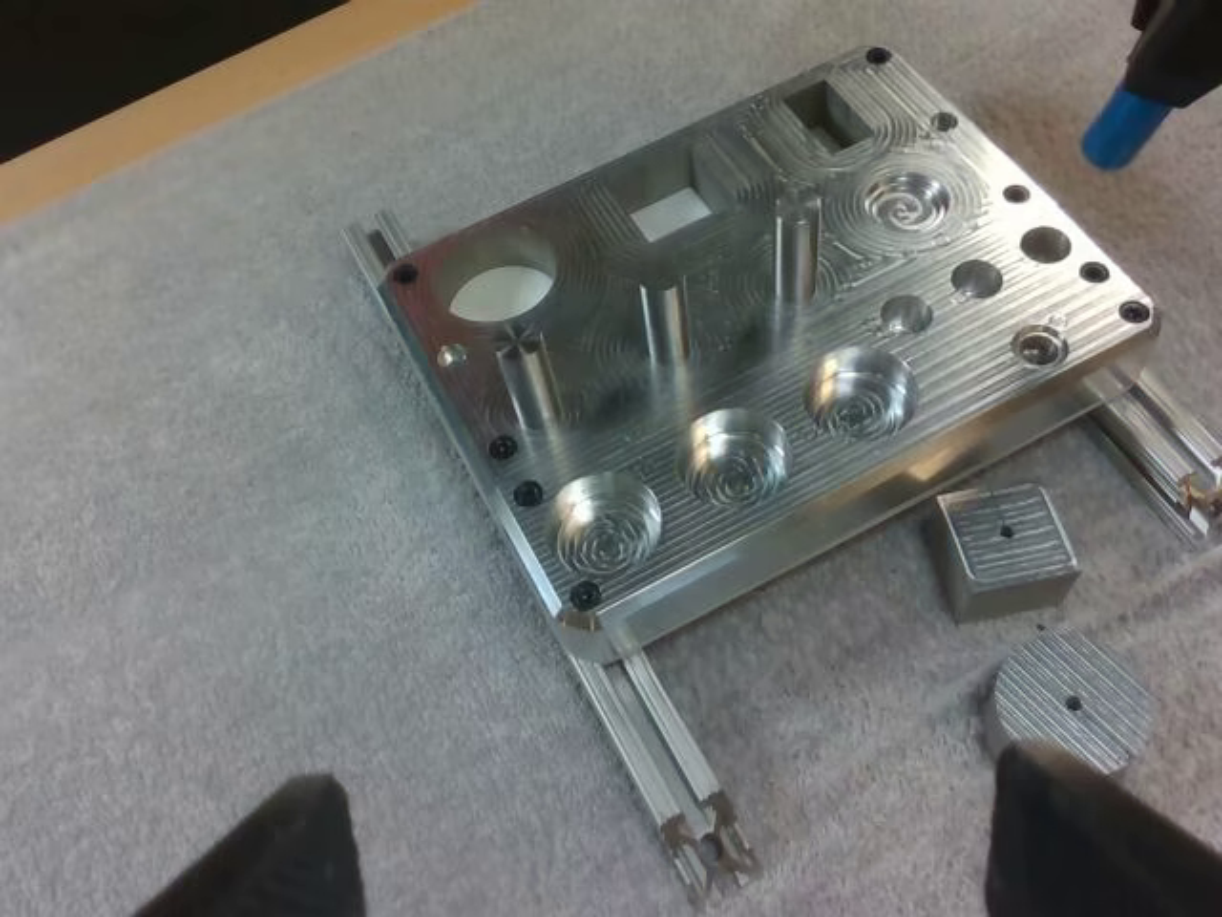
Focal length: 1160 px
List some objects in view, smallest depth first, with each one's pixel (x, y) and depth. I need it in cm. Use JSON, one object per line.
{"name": "metal square block", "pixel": [1003, 553], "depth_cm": 41.0}
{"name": "aluminum extrusion rail", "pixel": [1159, 444], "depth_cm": 43.4}

